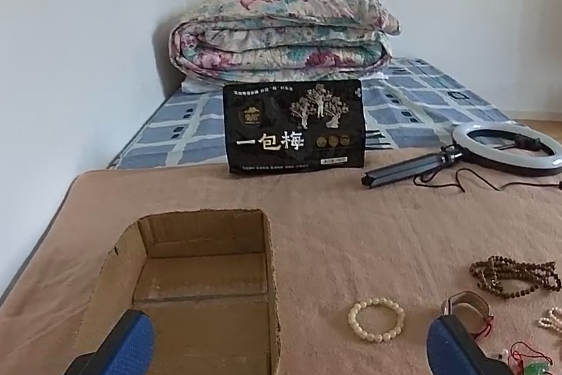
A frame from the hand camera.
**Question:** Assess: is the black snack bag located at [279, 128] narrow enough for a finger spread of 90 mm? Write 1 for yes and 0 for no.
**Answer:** 0

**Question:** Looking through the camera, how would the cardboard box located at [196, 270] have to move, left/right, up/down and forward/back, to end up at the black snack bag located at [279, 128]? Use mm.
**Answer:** right 94, then up 206, then forward 185

